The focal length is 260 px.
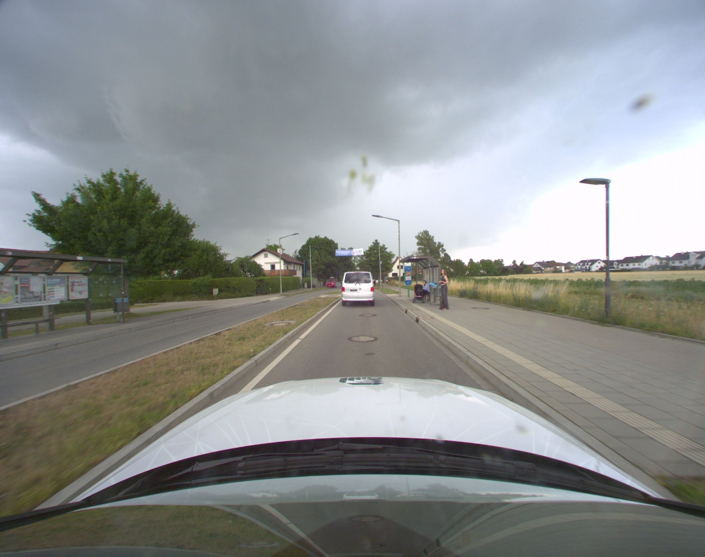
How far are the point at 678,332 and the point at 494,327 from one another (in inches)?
147

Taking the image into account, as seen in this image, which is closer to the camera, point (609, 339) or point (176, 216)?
point (609, 339)

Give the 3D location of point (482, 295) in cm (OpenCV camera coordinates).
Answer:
(783, 116, 1647)

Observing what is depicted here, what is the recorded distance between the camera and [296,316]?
1068 cm

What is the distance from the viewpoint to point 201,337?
691cm

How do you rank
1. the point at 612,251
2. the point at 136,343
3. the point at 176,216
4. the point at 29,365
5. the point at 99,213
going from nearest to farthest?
the point at 29,365 → the point at 136,343 → the point at 612,251 → the point at 99,213 → the point at 176,216

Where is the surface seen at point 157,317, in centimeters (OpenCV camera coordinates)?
(-944, 187, 1244)

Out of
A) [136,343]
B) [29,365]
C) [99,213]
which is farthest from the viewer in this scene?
[99,213]

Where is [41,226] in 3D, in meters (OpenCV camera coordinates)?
(-12.80, -2.02, 10.68)

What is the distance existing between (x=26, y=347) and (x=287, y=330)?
21.0 feet

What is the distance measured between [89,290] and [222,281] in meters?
16.6

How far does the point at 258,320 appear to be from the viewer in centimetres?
982

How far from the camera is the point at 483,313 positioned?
1019cm

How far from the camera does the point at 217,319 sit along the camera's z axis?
11.7 m

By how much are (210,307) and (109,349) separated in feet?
34.9

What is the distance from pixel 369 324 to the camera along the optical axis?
886 centimetres

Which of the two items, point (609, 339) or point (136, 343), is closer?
point (609, 339)

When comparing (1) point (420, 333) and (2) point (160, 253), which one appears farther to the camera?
(2) point (160, 253)

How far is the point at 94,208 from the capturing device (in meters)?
11.2

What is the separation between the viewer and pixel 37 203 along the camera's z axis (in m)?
10.5

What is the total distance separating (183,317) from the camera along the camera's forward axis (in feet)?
38.9

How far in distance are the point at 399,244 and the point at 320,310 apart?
10.8 m

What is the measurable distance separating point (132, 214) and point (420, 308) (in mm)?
13915
